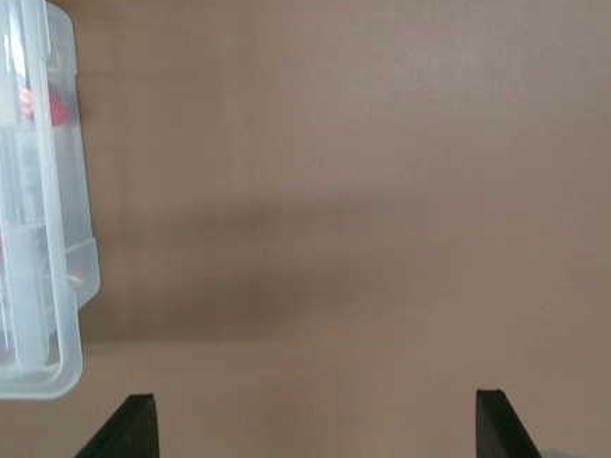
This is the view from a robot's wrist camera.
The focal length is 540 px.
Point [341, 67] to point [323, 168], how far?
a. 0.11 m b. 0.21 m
a.
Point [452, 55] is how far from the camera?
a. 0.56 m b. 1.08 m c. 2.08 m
a.
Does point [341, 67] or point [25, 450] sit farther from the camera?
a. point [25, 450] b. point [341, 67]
a.
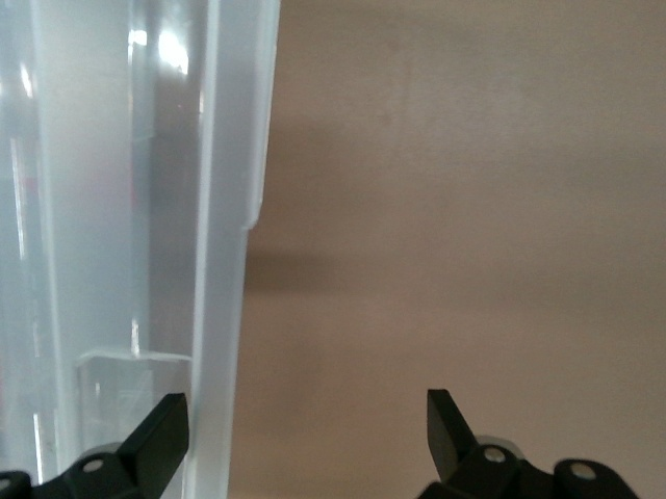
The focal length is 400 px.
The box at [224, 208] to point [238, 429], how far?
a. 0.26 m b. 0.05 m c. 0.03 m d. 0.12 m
a.
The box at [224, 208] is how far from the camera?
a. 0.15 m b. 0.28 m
a.
